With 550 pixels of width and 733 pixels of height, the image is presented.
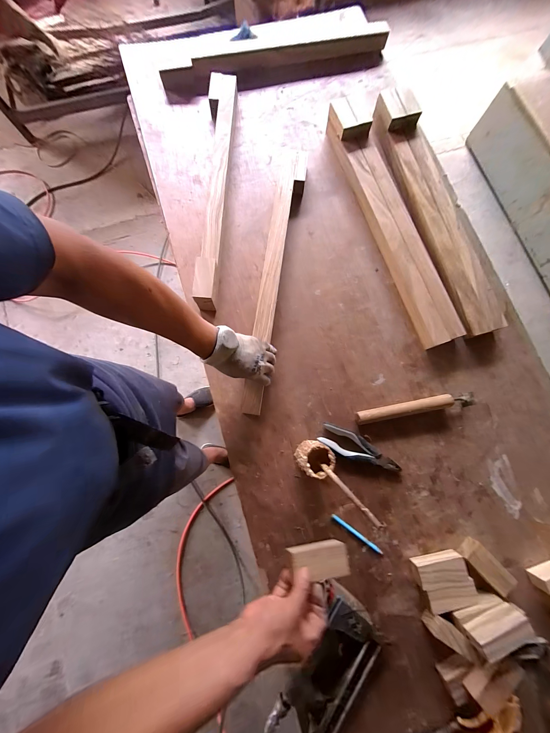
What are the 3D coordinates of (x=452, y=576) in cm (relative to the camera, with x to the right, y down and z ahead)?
(37.4, 44.3, 52.5)

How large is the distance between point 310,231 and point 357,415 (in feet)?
1.743

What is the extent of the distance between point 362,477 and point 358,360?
27.8 cm

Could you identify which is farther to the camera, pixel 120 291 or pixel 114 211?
pixel 114 211

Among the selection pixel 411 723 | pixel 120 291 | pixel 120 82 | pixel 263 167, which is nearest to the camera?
pixel 120 291

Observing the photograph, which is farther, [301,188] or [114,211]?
[114,211]

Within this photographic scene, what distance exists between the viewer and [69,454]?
0.233m

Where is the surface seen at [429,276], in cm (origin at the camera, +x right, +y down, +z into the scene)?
(40.2, -23.6, 64.9)

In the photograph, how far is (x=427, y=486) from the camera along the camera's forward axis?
58.5cm

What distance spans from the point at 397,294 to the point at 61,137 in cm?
259.2

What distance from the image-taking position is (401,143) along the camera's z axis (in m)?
0.718

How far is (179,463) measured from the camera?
2.354ft

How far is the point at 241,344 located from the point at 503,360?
679 mm

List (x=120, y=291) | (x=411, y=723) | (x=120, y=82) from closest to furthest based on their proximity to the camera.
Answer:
(x=120, y=291), (x=411, y=723), (x=120, y=82)

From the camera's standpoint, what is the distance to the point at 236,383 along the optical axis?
0.595m

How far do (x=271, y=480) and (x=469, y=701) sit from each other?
565 mm

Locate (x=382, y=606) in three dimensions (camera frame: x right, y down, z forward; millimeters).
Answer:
(229, 511, 530)

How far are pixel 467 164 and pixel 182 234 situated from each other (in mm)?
2358

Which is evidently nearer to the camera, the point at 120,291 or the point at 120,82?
the point at 120,291

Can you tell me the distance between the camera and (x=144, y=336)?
1491 millimetres

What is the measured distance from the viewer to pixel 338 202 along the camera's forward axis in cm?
73.2

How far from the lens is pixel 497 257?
1.631 m

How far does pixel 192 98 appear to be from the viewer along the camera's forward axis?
0.787 metres
